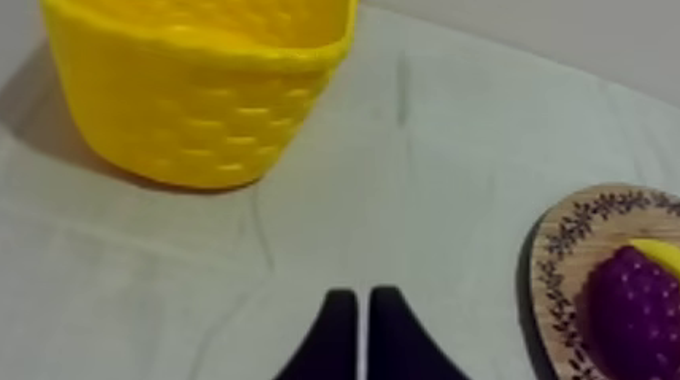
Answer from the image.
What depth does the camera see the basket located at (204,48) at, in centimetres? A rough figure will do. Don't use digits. Thirty-one centimetres.
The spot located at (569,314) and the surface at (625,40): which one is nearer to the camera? The spot located at (569,314).
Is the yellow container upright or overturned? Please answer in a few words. It is upright
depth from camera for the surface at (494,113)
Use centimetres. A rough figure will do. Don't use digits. Fifty-six centimetres.
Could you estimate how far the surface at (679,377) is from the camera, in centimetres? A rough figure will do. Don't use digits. Thirty-one centimetres.
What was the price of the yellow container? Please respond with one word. Unknown
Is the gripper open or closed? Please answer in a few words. Almost fully closed
